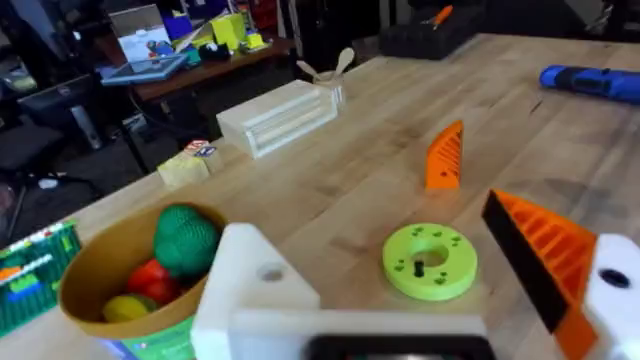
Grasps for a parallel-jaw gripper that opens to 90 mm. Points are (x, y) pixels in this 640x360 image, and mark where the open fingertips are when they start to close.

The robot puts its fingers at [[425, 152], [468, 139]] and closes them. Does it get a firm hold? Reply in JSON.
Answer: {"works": true}

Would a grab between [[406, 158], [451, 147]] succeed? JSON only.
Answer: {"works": false, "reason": "finger_hits_object"}

